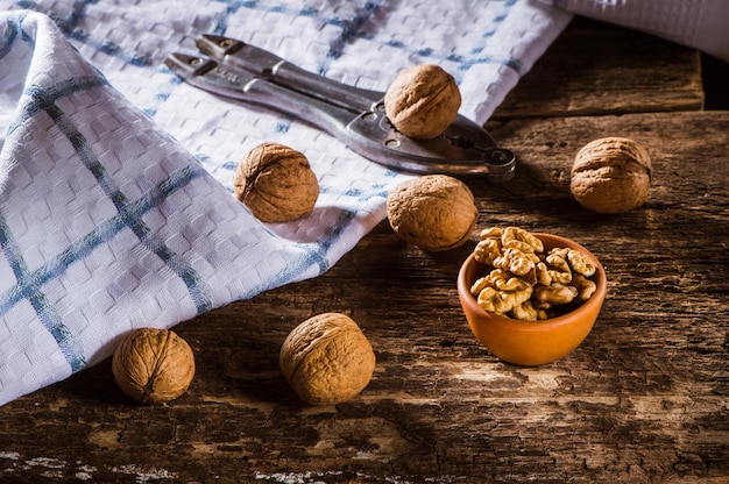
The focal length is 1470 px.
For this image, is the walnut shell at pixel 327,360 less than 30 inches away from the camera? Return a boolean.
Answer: true
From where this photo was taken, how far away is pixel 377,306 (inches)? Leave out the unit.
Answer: 25.8
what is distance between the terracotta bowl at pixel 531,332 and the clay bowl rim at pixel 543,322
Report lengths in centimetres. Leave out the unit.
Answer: 0.6
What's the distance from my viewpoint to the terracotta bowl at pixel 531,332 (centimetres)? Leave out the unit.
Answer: 59.4
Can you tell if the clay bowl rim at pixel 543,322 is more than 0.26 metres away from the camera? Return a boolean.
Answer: true
